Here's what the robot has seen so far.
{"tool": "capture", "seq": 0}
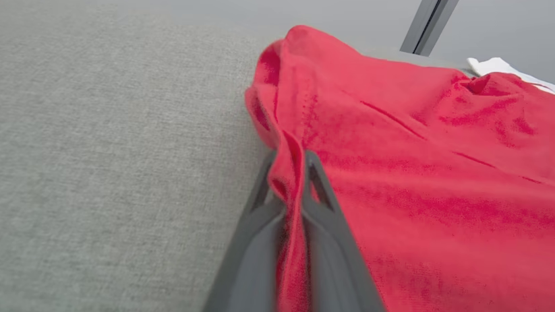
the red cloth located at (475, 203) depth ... 16.2cm
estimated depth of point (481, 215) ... 16.1cm
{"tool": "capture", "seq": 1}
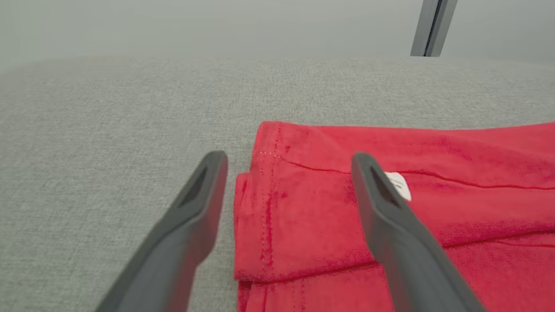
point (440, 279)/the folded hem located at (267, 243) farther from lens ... the folded hem located at (267, 243)
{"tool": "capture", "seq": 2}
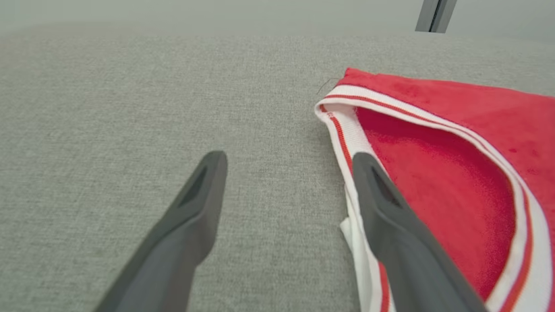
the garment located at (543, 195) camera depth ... 14.6cm
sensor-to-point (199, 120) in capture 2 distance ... 22.7cm
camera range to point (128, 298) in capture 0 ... 12.5cm
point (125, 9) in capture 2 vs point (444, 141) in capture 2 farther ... point (125, 9) in capture 2
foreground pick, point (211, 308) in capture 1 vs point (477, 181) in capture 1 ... point (211, 308) in capture 1
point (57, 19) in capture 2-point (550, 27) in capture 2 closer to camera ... point (550, 27) in capture 2
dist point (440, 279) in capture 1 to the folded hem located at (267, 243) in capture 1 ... 10.3cm
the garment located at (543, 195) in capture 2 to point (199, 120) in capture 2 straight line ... 20.1cm
